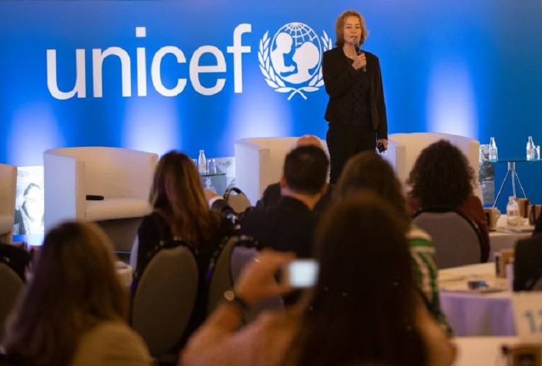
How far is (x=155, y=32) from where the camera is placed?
15241 millimetres

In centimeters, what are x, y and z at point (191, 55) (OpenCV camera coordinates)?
(-83, -133, 1529)

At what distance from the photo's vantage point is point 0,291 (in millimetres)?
5523

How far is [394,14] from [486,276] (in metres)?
9.52

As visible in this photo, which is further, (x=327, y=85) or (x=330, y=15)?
(x=330, y=15)

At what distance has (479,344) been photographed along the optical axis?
4.41 metres

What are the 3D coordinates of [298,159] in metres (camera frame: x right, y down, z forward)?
(0.10, -0.09, 5.43)

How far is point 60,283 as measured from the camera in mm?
3185

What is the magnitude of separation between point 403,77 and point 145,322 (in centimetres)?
990

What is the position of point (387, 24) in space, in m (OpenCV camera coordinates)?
(1.25, -1.70, 15.67)

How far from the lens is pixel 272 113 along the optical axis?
15.5m

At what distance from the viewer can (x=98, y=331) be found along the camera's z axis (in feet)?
10.5

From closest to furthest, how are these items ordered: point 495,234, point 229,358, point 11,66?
point 229,358 → point 495,234 → point 11,66

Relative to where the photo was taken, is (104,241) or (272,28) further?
(272,28)

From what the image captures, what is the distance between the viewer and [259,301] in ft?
17.9

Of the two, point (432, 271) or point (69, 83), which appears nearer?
point (432, 271)

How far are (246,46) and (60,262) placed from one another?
12.2 meters

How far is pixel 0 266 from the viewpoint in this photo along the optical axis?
18.0 ft

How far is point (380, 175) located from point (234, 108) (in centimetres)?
1030

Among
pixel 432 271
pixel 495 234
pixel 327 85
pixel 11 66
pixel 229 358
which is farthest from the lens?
pixel 11 66

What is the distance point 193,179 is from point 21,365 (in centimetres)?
343

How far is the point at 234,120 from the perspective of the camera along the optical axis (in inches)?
608

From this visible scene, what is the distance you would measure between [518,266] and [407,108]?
10.8 meters
